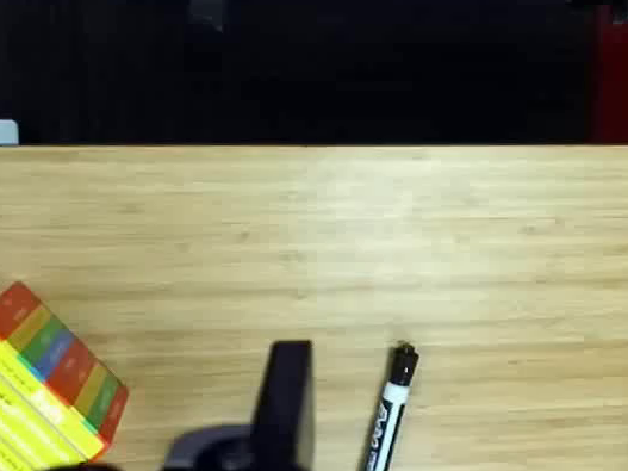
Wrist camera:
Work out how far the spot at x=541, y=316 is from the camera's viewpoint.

62.7 cm

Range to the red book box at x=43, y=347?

54.7 cm

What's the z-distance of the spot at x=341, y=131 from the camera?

140.1 cm

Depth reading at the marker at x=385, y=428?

62.0 cm

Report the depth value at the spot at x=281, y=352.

14.6 cm

